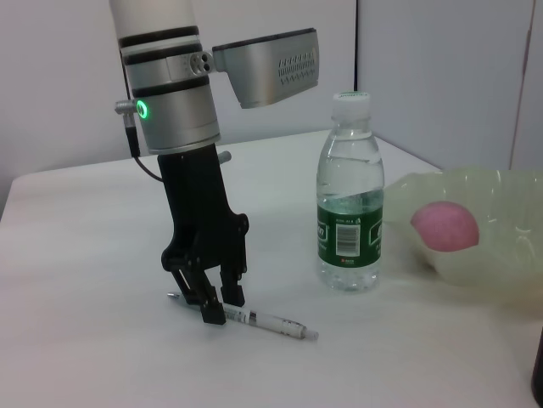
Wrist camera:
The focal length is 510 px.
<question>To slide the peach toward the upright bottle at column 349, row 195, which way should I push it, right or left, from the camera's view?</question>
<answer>Left</answer>
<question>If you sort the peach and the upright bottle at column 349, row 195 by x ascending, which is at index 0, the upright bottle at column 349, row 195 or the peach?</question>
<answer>The upright bottle</answer>
